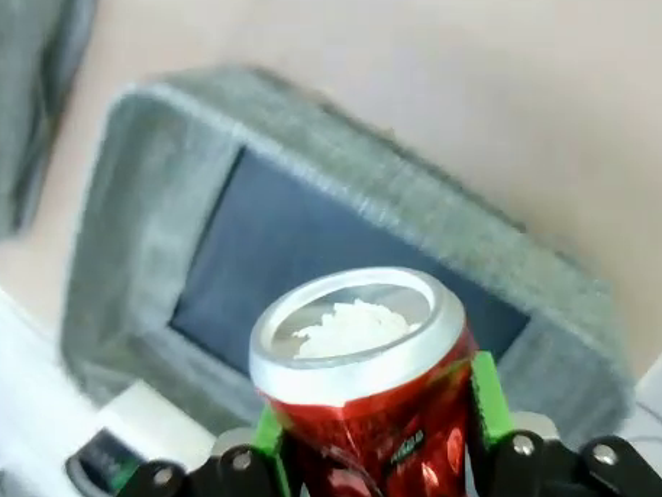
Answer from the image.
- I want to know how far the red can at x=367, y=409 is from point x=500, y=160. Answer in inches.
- They're about 8.2 in apart.
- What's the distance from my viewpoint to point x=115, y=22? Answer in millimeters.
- Roughly 322 mm.
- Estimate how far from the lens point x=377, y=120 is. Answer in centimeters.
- Roughly 29.1 cm from the viewpoint.
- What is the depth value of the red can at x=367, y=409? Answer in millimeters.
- 105 mm from the camera.
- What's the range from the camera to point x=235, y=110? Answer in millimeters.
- Depth: 216 mm.
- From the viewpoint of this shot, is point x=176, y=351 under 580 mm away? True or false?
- True
